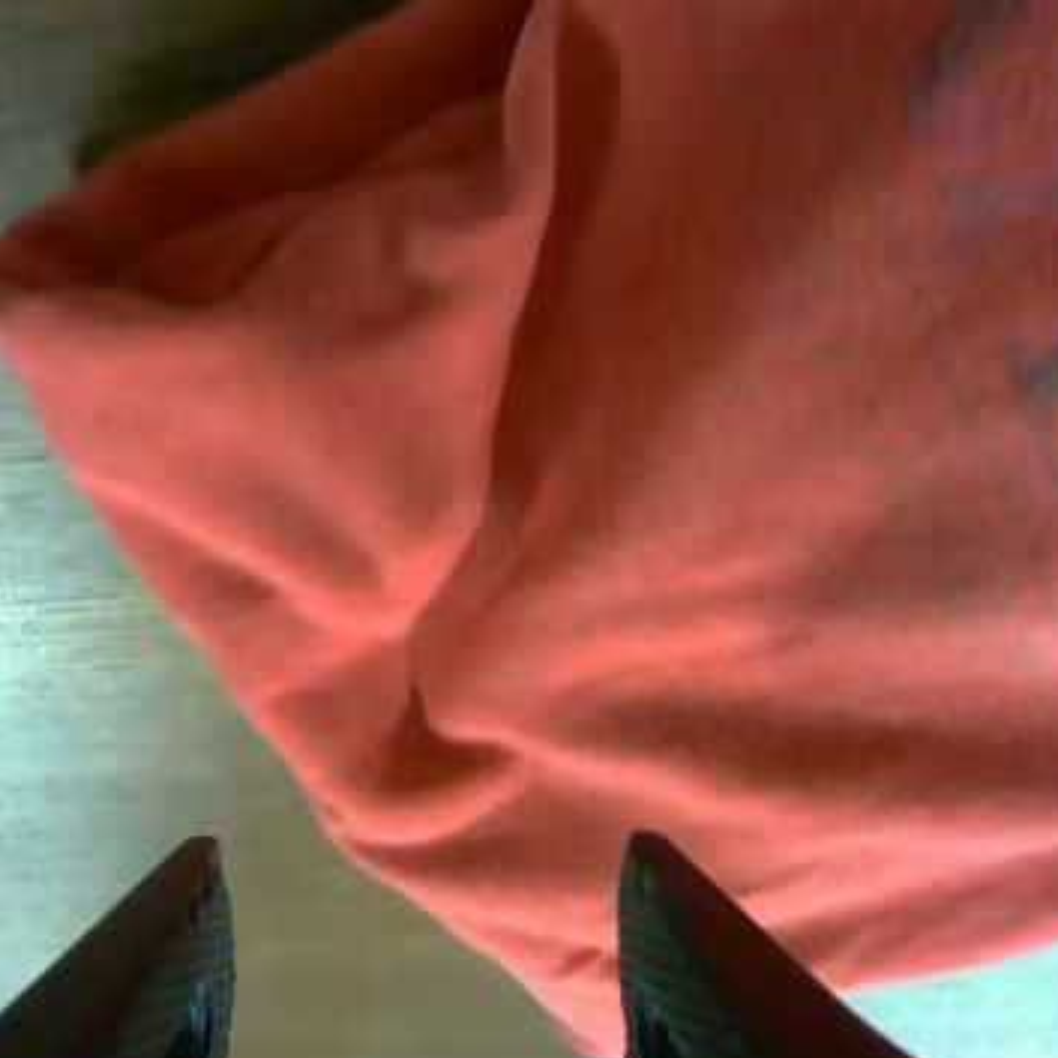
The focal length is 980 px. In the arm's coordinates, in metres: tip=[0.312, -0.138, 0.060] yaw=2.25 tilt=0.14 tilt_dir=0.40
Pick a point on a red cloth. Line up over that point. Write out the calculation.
Red cloth: pixel (705, 385)
Going straight down, the gripper lands at: (442, 561)
Offset right in the picture ≈ 0.036 m
Offset up in the picture ≈ 0.025 m
Picture right, in the arm's axes = (cos(yaw), sin(yaw)) = (cos(2.25), sin(2.25)) = (-0.628, 0.778)
Picture up, in the arm's axes = (-sin(yaw), cos(yaw)) = (-0.778, -0.628)
Move = offset right · picture right + offset up · picture up = 0.036 · (-0.628, 0.778) + 0.025 · (-0.778, -0.628) = (-0.042, 0.012) m
New position = tip + move = (0.312, -0.138) + (-0.042, 0.012) = (0.270, -0.126) m
Distance to move = √((-0.042)² + 0.012²) = 0.044 m
Lined up already (within 0.02 m)? 0.044 ≥ 0.02, so no
